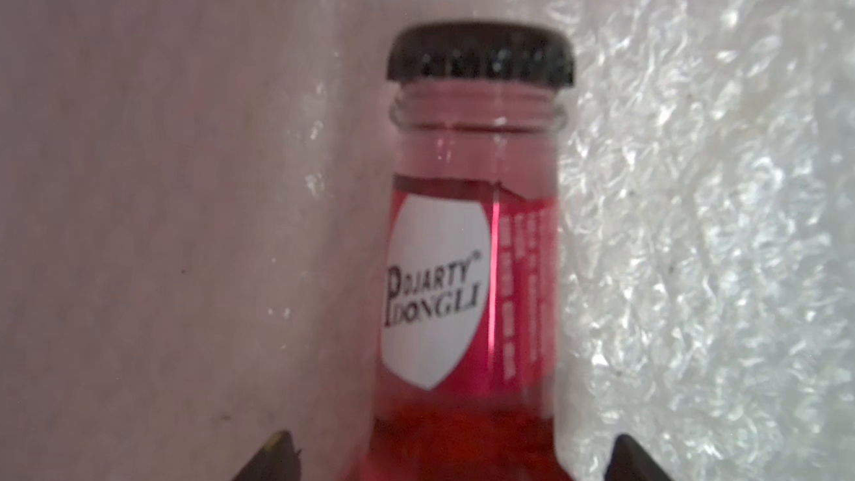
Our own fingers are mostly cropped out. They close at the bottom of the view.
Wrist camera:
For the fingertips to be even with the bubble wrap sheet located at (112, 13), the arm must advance 3.7 centimetres.
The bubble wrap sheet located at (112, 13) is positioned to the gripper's left.
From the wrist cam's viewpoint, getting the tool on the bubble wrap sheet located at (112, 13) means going up.
